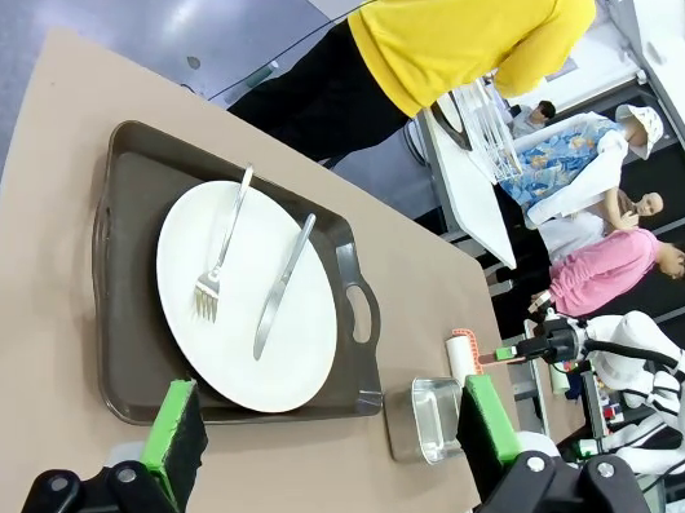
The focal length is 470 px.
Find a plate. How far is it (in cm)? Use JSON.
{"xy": [278, 383], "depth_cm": 47.6}
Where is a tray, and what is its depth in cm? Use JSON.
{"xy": [151, 168], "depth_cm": 45.7}
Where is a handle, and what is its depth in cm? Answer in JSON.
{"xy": [250, 169], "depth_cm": 52.0}
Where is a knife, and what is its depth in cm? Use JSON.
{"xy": [275, 295], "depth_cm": 52.4}
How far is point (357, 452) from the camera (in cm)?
56.3
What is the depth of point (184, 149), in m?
0.471
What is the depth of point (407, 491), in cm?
61.5
